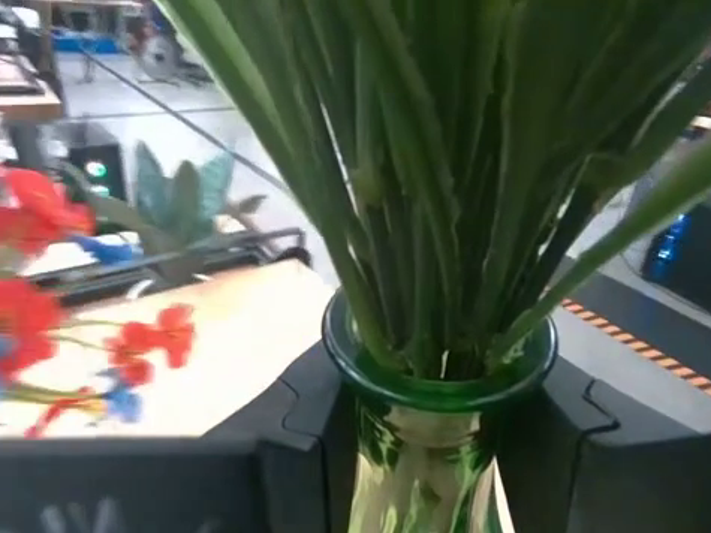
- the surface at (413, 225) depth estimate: 62 mm.
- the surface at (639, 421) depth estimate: 62 mm.
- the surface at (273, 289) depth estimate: 413 mm.
